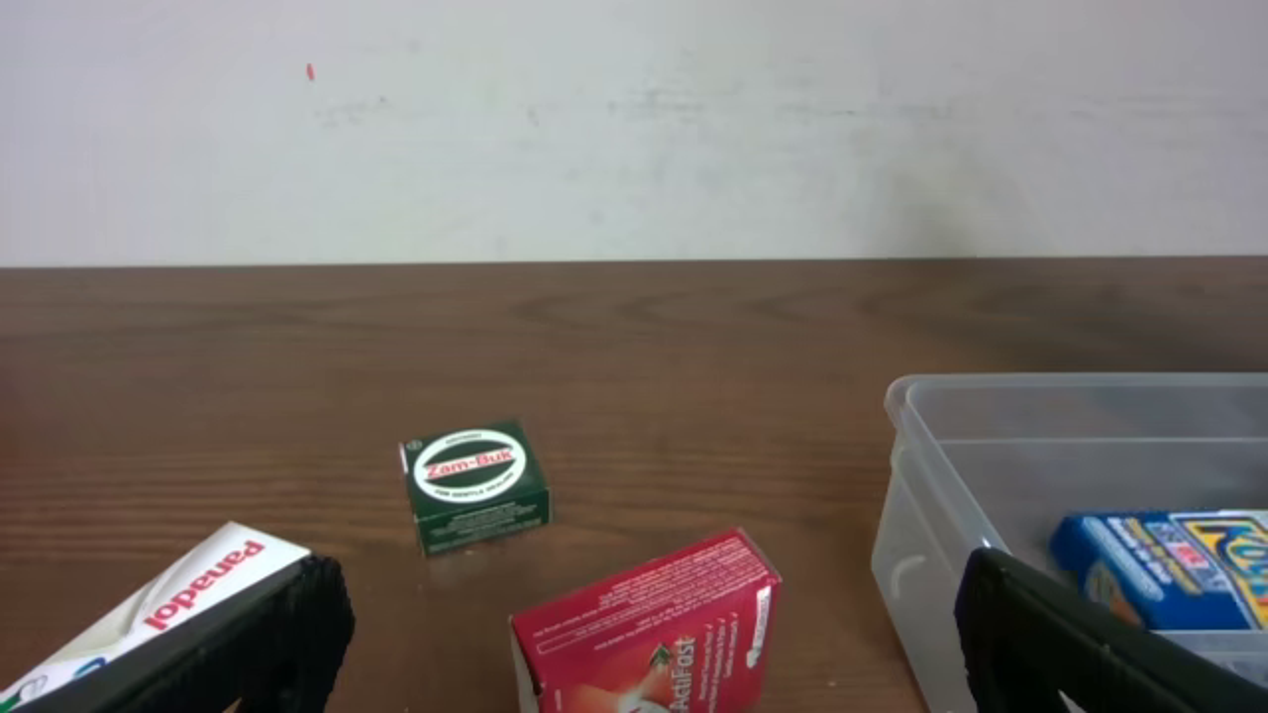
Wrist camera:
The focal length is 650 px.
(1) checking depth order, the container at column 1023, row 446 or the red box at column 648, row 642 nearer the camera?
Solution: The red box.
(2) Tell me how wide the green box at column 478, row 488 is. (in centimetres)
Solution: About 6.3 cm.
